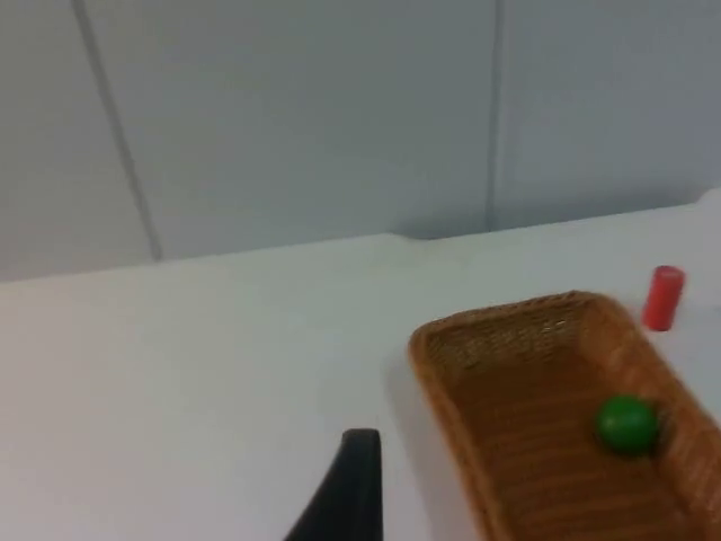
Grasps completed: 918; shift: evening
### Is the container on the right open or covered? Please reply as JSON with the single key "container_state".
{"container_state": "open"}

### I need to know which of the point at [564, 506] and the point at [661, 291] is farther from the camera.
The point at [661, 291] is more distant.

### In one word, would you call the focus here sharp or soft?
Soft

### How much farther from the viewer is the point at [270, 175] than the ball at pixel [626, 424]? In metres, please.
The point at [270, 175] sits 0.250 m further back.

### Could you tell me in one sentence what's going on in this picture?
A brown woven basket with a round green object inside sits on a white surface, with a small red cylinder beyond it, pale grey panels behind and a dark gripper tip poking in at the bottom.

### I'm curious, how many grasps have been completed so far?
So far, 918 grasps have been completed.

